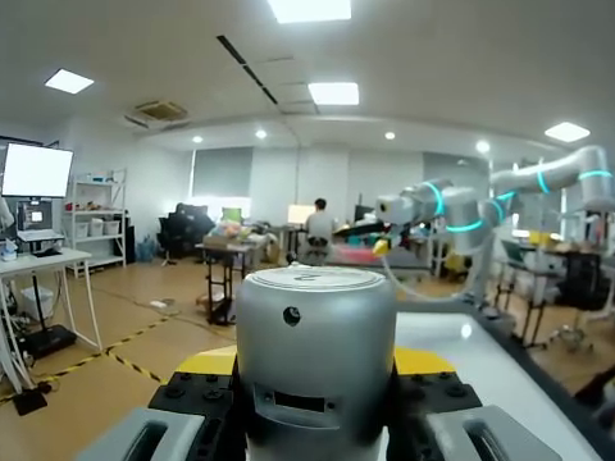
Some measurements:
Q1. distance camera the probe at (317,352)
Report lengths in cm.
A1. 6.8

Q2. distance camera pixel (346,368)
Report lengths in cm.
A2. 6.8

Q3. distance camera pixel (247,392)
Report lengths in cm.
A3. 7.5

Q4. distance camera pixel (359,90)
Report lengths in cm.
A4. 304.0

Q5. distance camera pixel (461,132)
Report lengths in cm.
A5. 365.4

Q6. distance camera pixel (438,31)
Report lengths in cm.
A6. 162.3

